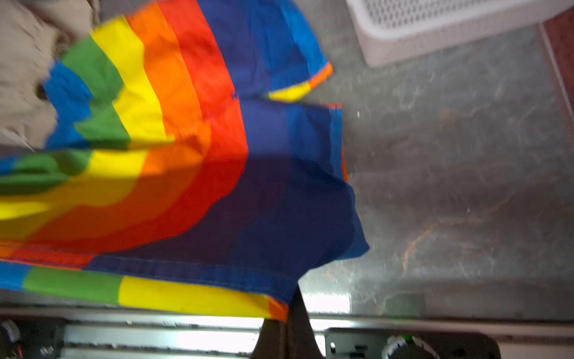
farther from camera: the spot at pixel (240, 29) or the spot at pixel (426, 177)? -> the spot at pixel (240, 29)
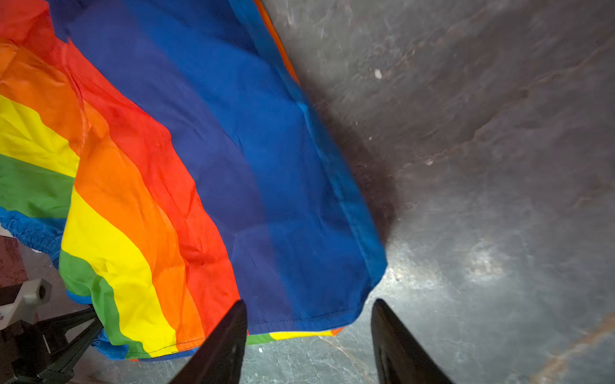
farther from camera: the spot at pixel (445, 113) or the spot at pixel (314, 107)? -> the spot at pixel (314, 107)
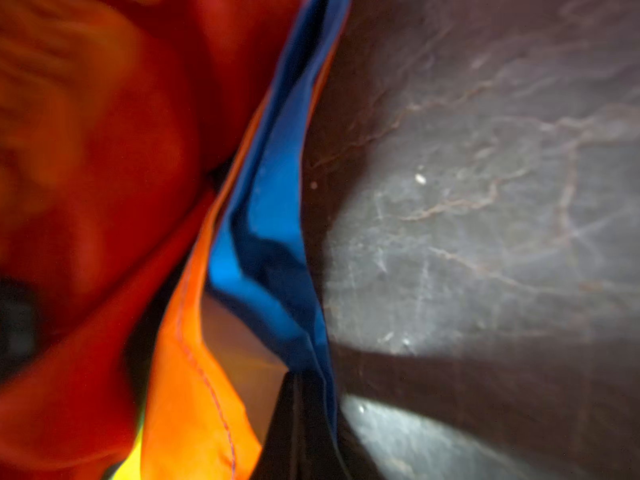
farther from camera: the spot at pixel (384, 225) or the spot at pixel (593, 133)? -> the spot at pixel (384, 225)
